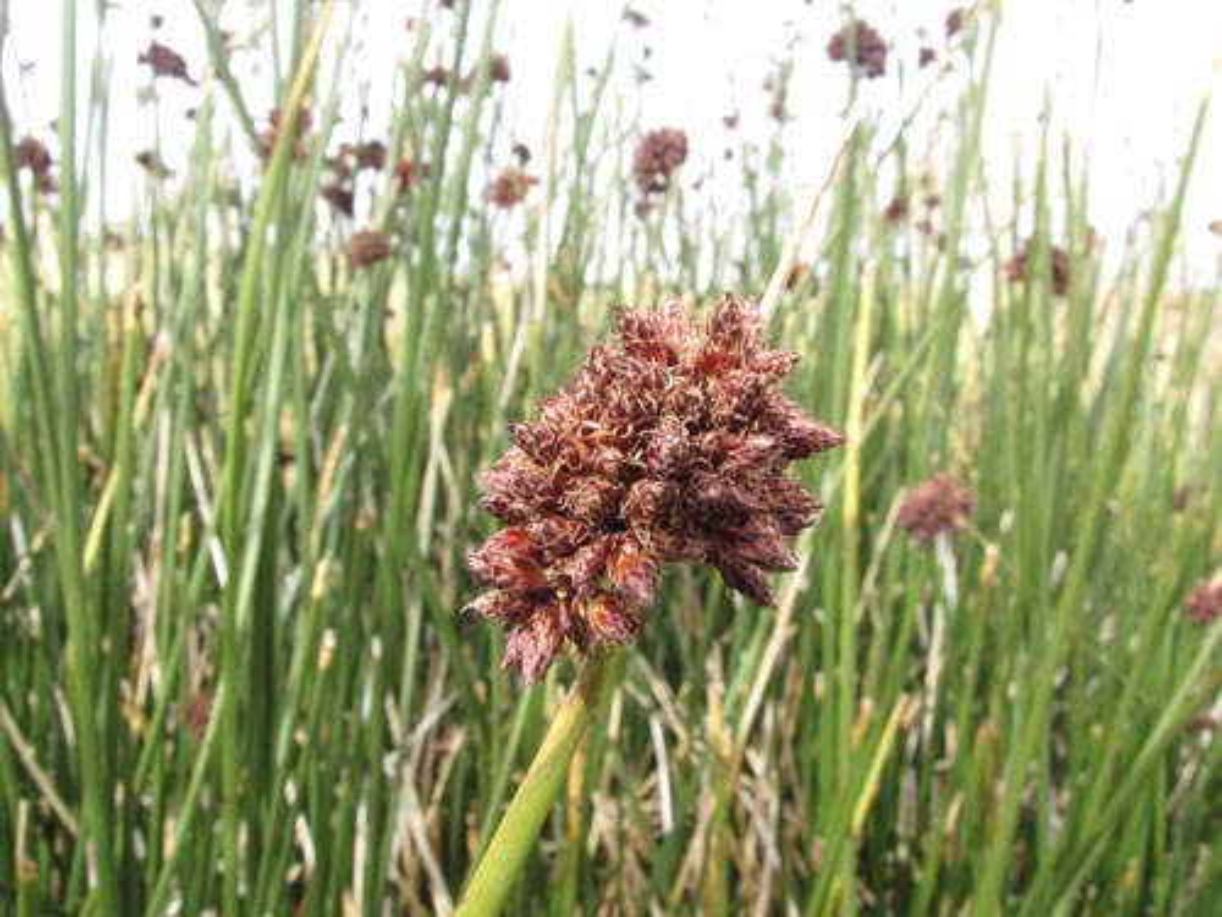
Euclidean distance the dried brown floret located at x=643, y=480 to the surface at x=612, y=441 ... 0.2 in.
the dried brown floret located at x=643, y=480 camera distance ... 5.9 in.
the surface at x=556, y=517 camera range ... 6.1 in.
the surface at x=612, y=441 distance from viewpoint ... 6.0 in.
